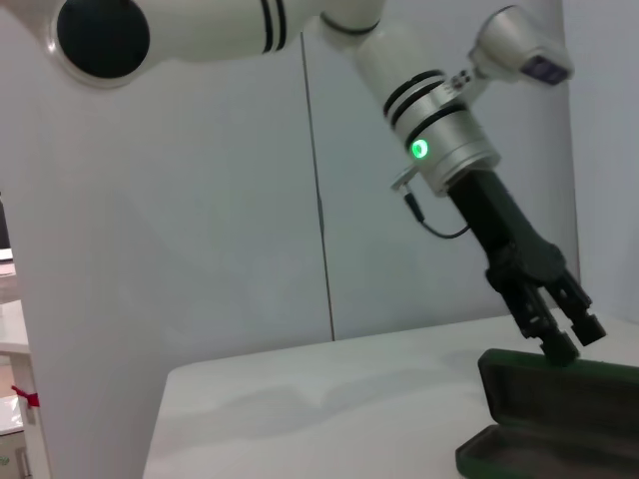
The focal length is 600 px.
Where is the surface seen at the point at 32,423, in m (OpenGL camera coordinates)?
(-0.582, -0.362, -1.209)

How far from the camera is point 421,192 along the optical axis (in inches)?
33.36

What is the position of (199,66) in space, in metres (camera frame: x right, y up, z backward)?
(-0.160, 0.220, -0.764)

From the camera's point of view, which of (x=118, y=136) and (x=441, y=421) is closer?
(x=441, y=421)

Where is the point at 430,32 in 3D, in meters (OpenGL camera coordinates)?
(0.140, 0.281, -0.819)

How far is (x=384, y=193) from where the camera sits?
83.6 centimetres

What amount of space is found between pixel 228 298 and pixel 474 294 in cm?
35.8

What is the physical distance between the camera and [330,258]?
0.833m

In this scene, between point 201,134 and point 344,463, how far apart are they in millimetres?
455

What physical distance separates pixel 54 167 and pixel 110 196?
0.072 meters

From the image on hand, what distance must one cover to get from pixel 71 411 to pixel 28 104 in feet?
1.276

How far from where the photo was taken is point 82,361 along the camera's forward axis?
2.567 ft

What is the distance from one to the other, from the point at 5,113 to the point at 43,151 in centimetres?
5.9

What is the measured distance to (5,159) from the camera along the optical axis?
73.0 cm

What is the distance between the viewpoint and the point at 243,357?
793 mm

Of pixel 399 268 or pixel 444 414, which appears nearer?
pixel 444 414

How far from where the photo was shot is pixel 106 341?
0.785m

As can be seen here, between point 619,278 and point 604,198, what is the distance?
109 millimetres

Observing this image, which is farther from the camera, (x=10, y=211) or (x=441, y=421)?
(x=10, y=211)

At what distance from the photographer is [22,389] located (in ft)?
3.920

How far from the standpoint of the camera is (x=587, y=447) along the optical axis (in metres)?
0.493
